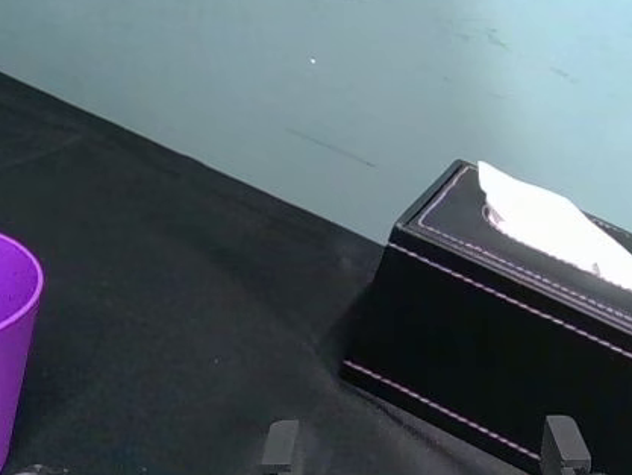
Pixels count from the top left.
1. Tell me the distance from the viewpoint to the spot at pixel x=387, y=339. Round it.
Roughly 11in
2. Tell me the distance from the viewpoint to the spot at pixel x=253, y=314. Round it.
Roughly 13in
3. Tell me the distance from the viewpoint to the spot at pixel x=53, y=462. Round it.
Roughly 9in
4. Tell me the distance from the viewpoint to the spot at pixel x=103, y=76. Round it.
Roughly 33in
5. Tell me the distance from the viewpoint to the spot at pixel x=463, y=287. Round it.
Roughly 10in
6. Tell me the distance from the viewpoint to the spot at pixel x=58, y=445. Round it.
Roughly 9in
